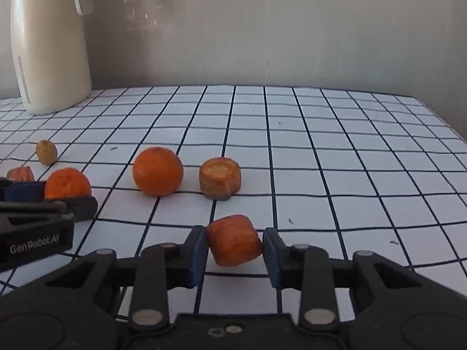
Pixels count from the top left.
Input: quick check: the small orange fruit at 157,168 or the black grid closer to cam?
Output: the small orange fruit
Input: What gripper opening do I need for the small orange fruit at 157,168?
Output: 44 mm
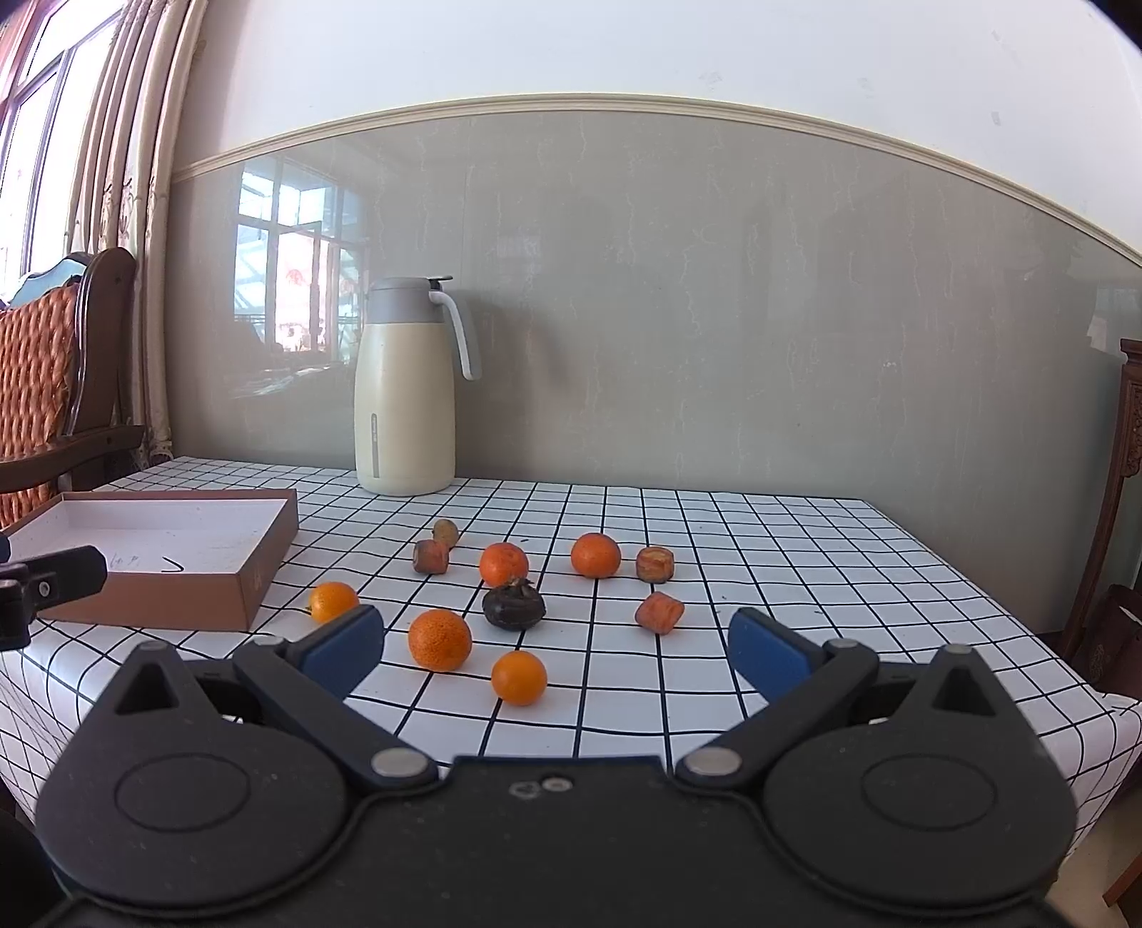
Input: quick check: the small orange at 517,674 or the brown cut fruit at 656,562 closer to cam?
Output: the small orange
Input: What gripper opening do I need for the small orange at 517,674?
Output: 33 mm
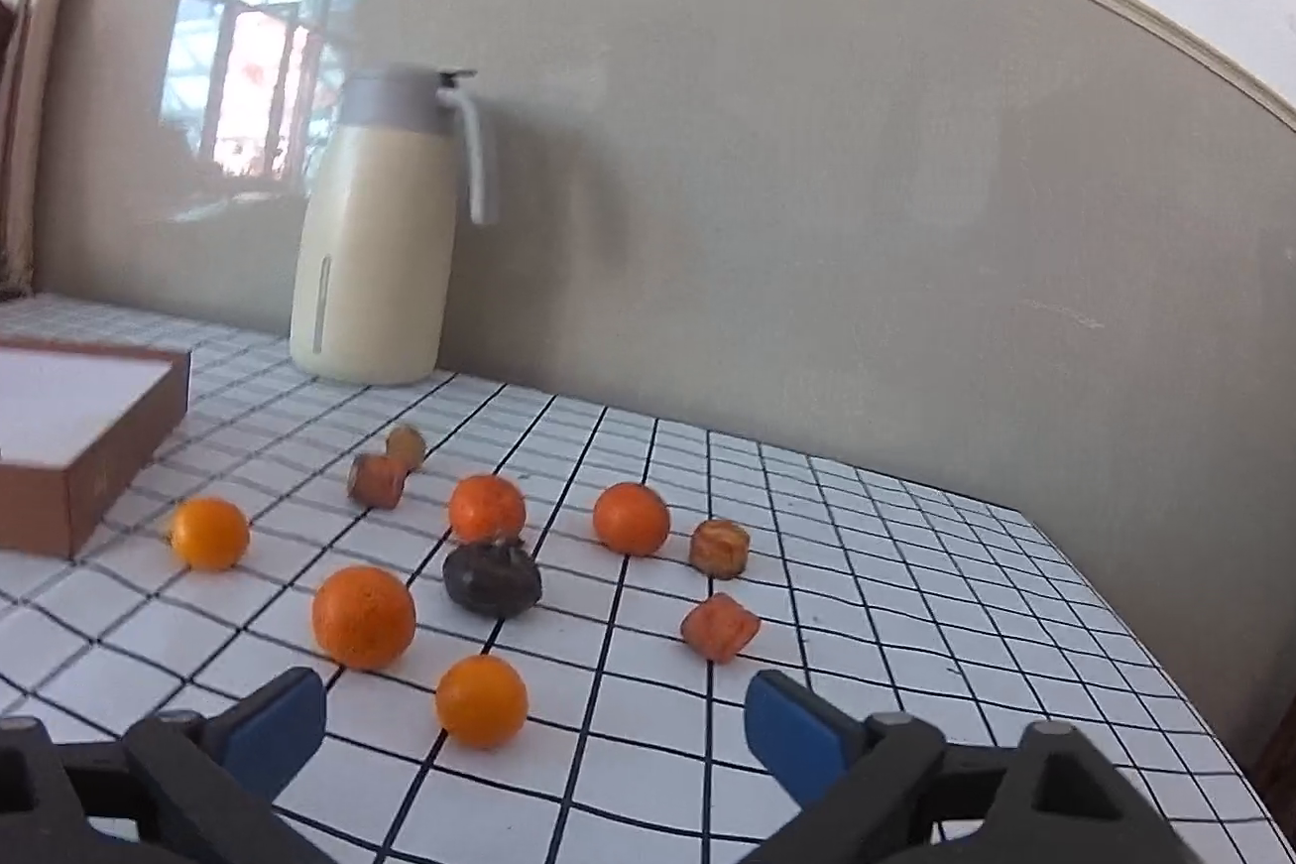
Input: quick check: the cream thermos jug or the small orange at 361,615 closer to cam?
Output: the small orange
